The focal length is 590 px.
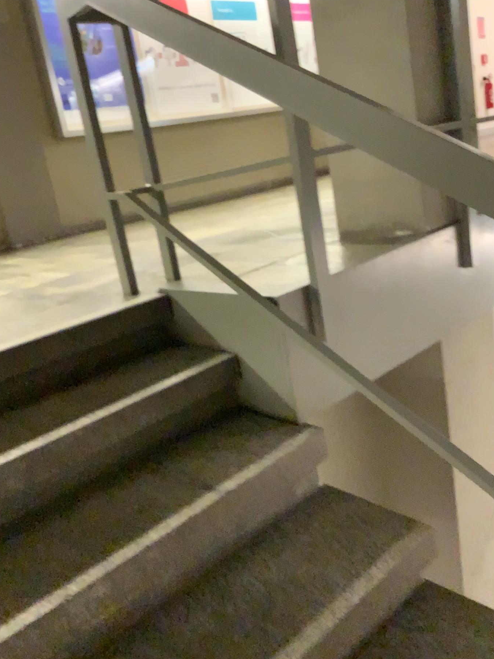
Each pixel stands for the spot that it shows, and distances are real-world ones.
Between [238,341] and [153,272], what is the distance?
973 millimetres

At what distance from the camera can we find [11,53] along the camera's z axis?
4289 millimetres

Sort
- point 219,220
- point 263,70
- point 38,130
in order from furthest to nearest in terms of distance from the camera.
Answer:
point 38,130 → point 219,220 → point 263,70

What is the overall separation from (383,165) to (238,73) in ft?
2.80

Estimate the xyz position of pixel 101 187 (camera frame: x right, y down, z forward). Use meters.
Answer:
(-0.45, -0.44, 1.80)

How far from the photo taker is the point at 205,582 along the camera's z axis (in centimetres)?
126

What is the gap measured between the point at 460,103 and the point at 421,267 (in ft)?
1.76

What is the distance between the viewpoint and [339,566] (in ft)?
4.11

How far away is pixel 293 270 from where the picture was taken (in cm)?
180

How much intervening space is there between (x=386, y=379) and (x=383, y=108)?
1.17 m

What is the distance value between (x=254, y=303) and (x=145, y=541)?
2.10ft

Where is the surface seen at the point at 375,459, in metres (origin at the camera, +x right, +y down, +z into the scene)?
(0.50, 0.51, 2.31)

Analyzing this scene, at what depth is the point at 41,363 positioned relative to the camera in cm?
156

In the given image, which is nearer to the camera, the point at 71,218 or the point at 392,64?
the point at 392,64

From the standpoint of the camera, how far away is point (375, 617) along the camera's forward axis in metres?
1.20

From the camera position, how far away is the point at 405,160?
102cm

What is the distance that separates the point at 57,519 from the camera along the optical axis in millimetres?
1275

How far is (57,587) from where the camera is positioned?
1.07 metres

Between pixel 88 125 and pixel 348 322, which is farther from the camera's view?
pixel 88 125

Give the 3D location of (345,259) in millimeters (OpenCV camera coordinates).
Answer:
(346, -247, 2061)

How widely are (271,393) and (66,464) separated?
56 cm

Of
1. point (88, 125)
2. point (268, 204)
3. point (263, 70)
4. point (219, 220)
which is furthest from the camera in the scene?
point (268, 204)

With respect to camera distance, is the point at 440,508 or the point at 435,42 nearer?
the point at 435,42
